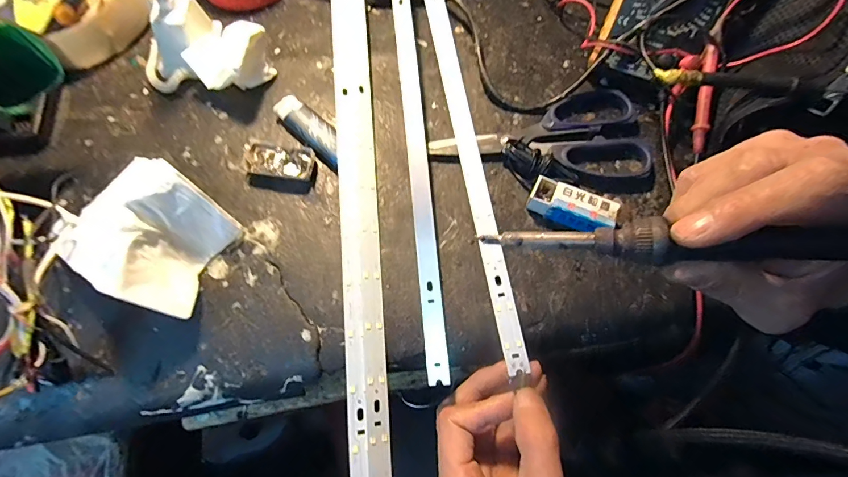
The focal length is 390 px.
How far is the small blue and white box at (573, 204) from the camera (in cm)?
28.8
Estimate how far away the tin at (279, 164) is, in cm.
29.7
